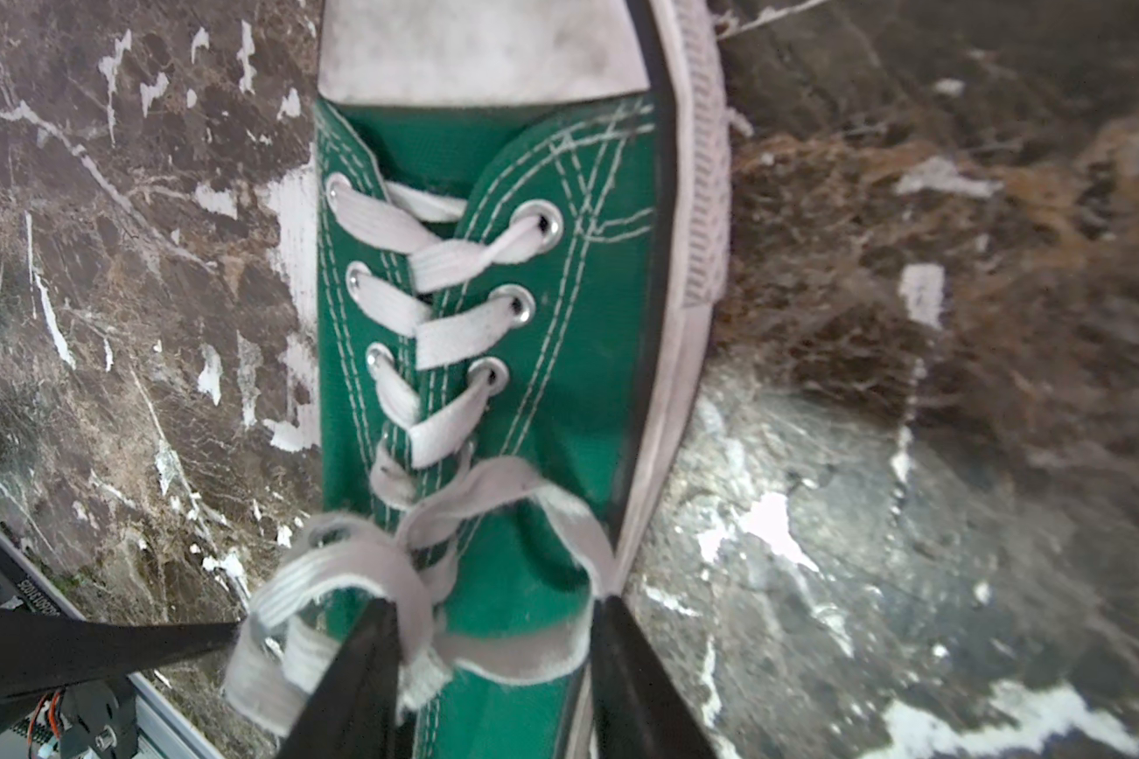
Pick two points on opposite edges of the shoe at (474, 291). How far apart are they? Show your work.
Actual span ~ 8.5 cm
Endpoints: (319, 269), (709, 325)
Span in pixels = sqrt((709 - 319)**2 + (325 - 269)**2) = 394 px
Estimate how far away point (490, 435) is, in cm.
13.1
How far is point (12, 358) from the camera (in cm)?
34.2
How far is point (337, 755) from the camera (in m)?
0.06
